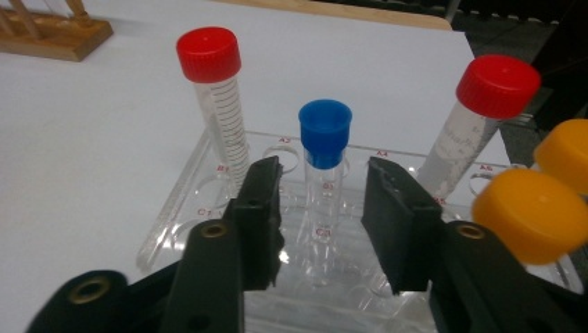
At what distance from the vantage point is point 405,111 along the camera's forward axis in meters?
0.282

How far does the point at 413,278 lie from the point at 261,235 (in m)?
0.039

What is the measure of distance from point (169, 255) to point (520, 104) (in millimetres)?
127

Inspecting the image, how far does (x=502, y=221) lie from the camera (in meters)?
0.069

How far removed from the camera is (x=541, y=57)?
1106 millimetres

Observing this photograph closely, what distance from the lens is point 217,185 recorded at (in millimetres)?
133

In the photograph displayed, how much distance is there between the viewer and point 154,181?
22.1 centimetres

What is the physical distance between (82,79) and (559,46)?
1.401 m

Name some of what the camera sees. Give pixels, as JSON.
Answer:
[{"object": "blue-capped tube", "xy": [322, 139]}, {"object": "clear plastic rack", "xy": [172, 224]}]

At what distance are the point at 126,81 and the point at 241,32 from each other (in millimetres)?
150

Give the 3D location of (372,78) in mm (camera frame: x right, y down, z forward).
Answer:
(83, -92, 318)

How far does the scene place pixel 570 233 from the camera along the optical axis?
6.3 cm

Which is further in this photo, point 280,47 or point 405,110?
point 280,47

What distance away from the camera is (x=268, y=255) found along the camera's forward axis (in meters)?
0.073

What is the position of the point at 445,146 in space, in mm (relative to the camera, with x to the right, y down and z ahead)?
(59, -8, 116)

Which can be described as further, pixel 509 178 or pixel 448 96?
pixel 448 96

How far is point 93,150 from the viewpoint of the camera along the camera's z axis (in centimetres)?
23.9

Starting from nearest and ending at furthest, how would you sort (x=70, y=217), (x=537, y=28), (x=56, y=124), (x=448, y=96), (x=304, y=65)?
(x=70, y=217) < (x=56, y=124) < (x=448, y=96) < (x=304, y=65) < (x=537, y=28)
